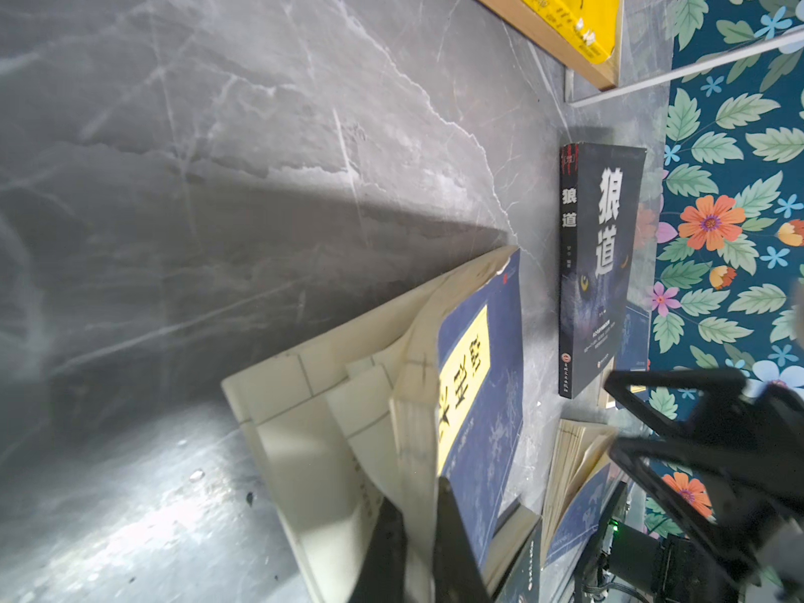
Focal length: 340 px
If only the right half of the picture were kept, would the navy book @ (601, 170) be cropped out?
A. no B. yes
A

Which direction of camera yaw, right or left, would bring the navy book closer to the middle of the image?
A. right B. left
A

